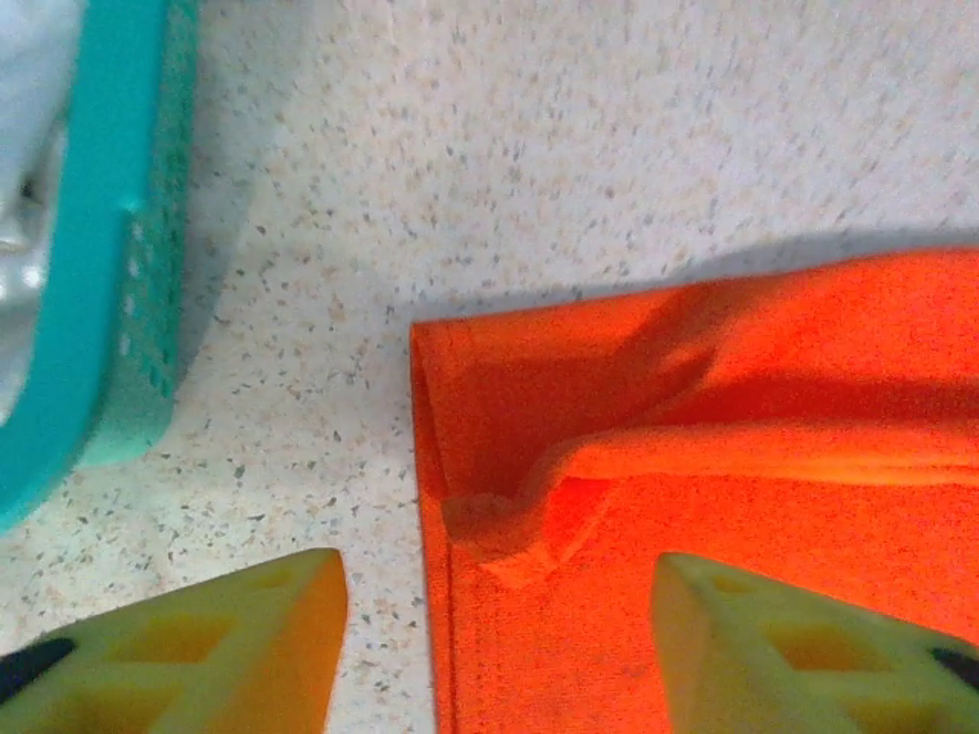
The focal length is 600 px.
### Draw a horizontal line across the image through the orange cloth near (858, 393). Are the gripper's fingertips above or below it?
Below.

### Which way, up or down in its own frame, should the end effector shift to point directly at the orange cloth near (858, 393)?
Down.

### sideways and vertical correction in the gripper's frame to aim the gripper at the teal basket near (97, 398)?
Left by 6.8 cm, up by 2.2 cm.

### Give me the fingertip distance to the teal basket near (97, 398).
About 7.4 cm.

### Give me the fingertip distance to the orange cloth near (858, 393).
About 17.1 cm.

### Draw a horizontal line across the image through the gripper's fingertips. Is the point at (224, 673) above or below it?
Below.

